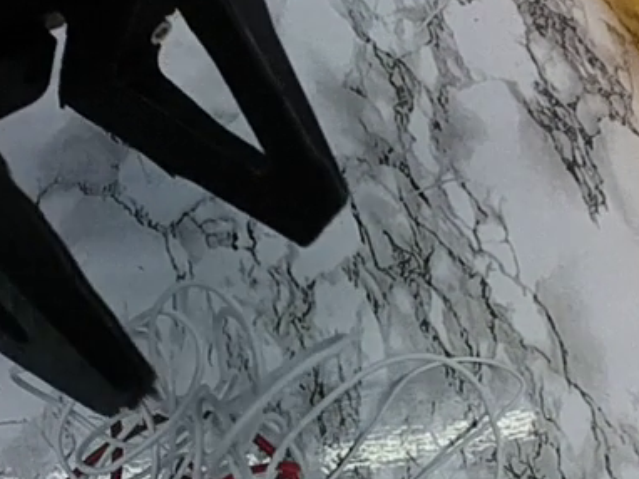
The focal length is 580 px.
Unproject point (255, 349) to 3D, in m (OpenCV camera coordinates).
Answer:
(-0.023, 0.039, 0.201)

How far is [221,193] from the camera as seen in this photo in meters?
0.116

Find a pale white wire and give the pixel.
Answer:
(179,401)

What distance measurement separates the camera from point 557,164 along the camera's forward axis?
234 mm

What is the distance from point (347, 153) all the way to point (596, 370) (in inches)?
5.14

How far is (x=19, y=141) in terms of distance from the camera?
23.1 centimetres

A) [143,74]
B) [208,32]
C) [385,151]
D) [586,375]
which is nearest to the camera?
[208,32]

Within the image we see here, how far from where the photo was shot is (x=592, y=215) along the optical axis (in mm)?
226

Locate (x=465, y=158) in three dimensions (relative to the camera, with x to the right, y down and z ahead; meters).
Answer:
(0.061, -0.034, 0.233)

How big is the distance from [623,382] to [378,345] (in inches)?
3.94

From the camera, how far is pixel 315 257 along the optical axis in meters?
0.215

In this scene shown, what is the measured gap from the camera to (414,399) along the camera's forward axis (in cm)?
19.7

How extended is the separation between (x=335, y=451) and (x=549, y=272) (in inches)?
4.25

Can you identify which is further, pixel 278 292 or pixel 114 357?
pixel 278 292

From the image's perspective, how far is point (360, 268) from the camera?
0.700 feet

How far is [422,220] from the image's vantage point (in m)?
0.222

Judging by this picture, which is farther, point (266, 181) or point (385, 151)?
point (385, 151)
